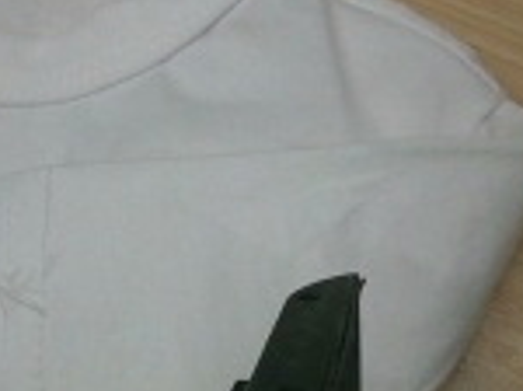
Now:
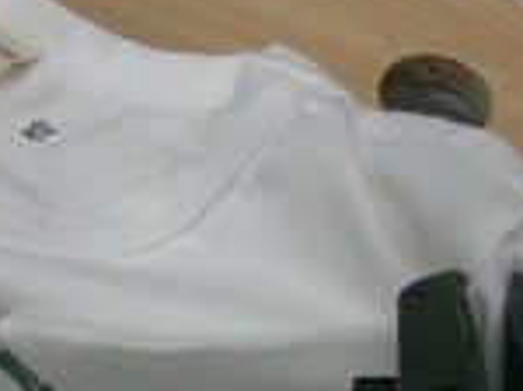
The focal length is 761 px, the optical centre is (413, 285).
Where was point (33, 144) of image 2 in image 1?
moved
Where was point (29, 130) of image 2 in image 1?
moved
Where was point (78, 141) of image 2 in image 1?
moved
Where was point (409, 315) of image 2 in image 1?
on the gripper
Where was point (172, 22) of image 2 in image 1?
out of view
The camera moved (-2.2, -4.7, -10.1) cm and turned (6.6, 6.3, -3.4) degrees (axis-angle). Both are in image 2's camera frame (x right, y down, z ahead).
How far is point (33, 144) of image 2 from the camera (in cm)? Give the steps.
In image 1: it moved, so can't triangulate
Estimated depth ~ 15.8 cm
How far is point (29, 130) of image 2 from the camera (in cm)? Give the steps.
In image 1: it moved, so can't triangulate
Estimated depth ~ 16.0 cm
